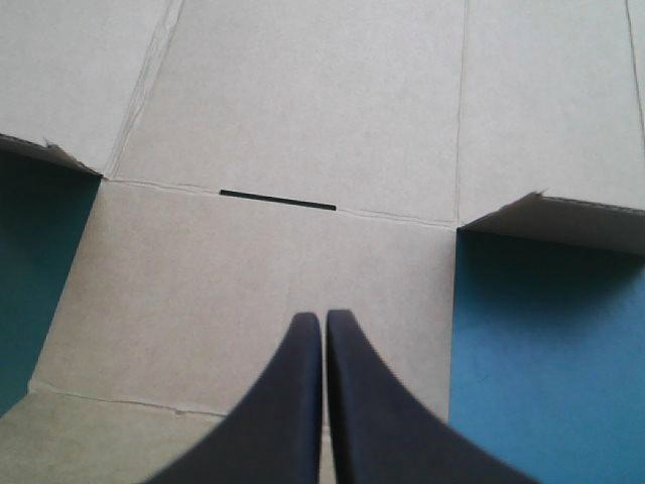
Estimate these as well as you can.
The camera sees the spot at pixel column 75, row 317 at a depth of 8.6 inches.
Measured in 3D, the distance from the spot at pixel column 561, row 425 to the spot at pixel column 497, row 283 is 2.4 inches.
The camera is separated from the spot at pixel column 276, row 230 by 9.4 inches.
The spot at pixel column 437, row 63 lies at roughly 11.0 inches from the camera.
